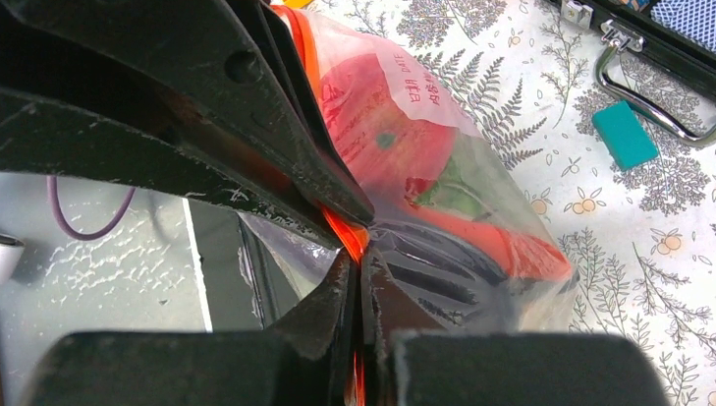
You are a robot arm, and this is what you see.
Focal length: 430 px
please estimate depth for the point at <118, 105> 8.6 cm
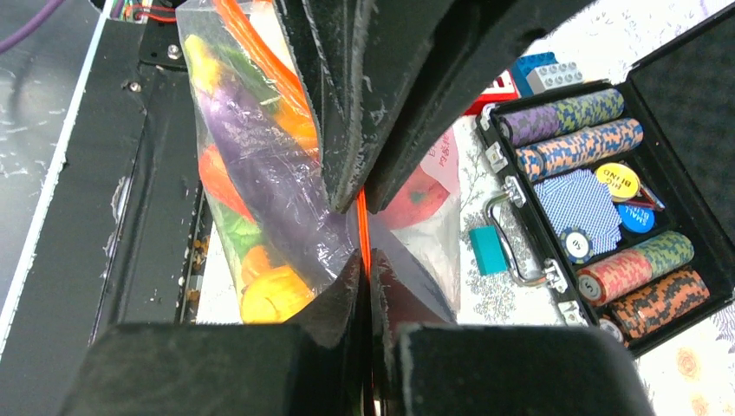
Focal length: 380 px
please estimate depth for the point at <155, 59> 38.6 cm
